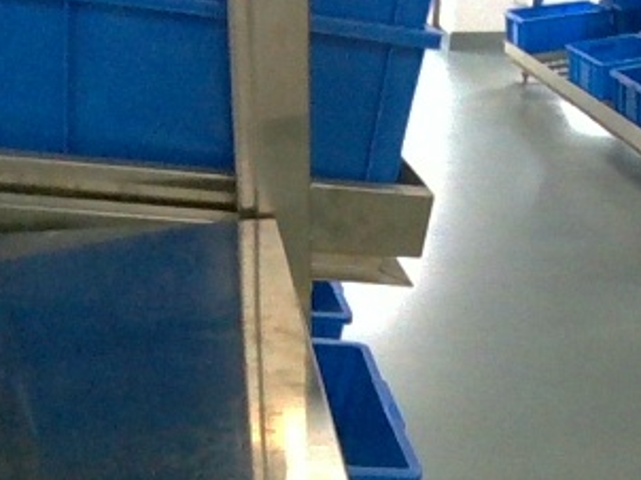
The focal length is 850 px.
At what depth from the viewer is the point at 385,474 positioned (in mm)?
1092

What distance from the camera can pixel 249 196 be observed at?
0.781 m

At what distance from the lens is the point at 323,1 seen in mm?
809

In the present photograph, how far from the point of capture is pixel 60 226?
775 mm

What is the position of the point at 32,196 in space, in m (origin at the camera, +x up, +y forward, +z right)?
(0.038, 0.786, -0.264)

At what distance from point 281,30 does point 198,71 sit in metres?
0.130

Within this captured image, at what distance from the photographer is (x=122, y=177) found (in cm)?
80.4

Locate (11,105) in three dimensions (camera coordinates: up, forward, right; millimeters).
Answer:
(125, 820, -292)

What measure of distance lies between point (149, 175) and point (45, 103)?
0.121 metres

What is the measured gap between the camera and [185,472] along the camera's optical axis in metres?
0.442

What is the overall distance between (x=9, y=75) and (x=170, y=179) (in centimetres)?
17.5

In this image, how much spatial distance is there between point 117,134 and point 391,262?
309 millimetres

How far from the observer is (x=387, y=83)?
2.781 ft

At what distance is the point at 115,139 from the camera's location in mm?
842

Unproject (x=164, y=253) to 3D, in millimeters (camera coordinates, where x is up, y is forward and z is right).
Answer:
(-13, 716, -131)

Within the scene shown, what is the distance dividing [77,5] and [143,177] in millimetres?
159

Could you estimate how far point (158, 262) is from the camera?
699mm
